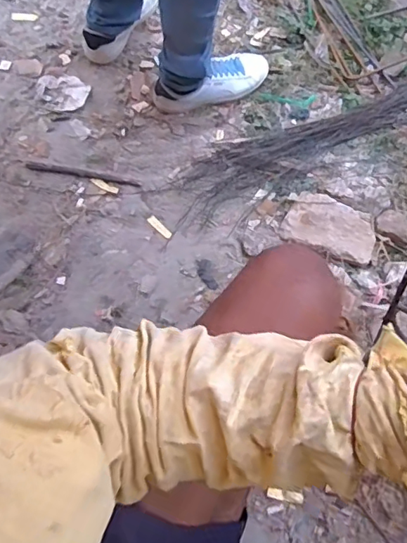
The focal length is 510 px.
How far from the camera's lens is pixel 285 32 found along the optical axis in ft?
3.610

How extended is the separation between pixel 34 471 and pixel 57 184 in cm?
84.4

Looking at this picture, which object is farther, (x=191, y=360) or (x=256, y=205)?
(x=256, y=205)

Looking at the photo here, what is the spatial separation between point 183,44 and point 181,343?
2.302 ft

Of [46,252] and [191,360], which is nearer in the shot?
[191,360]

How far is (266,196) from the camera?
1008 millimetres

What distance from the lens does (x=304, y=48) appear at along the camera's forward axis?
1.082 metres

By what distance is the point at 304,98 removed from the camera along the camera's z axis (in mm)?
1061

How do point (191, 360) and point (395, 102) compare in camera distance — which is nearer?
point (191, 360)

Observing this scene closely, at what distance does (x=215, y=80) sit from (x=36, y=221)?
442 mm

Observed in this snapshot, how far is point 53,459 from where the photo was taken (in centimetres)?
25.9

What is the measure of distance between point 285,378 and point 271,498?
656 mm

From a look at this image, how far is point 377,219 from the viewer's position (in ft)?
3.138

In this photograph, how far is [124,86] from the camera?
1.095 m

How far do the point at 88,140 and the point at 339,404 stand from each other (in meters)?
0.914

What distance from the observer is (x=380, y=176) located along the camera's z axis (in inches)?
39.07

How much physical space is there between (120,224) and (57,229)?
0.110 m

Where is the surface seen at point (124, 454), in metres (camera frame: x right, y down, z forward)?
(-0.038, 0.093, 0.303)

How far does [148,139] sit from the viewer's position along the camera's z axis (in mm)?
1057

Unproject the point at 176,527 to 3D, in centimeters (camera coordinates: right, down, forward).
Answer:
(-1.5, 19.5, 45.1)

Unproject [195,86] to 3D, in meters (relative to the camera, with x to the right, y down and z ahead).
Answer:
(-0.017, -0.383, 1.010)
